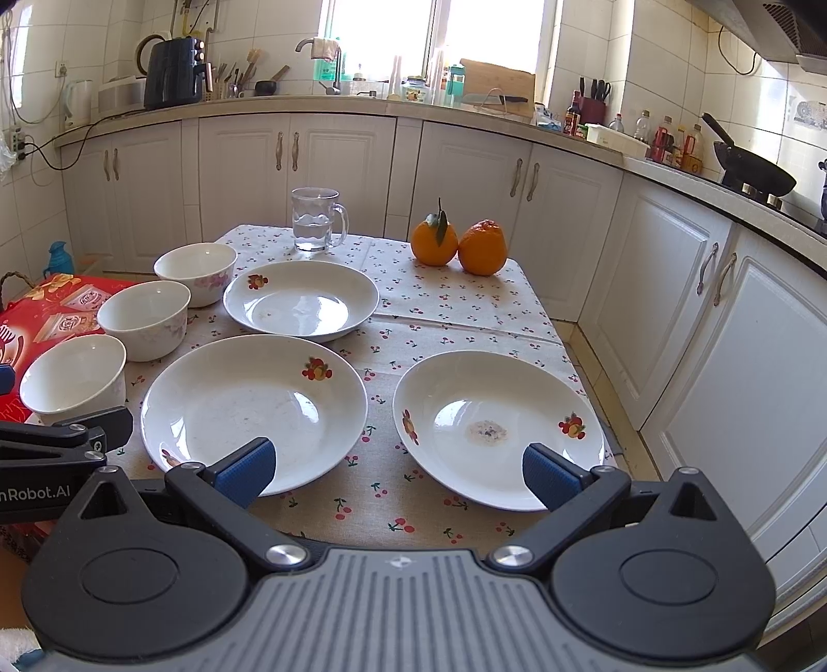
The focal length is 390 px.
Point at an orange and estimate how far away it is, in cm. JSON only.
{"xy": [484, 250], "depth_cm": 59.0}
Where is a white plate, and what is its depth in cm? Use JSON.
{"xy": [469, 411], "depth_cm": 33.8}
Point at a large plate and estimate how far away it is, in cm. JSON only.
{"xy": [308, 300], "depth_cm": 47.0}
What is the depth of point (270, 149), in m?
1.170
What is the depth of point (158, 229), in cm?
134.0
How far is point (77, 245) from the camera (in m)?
1.363
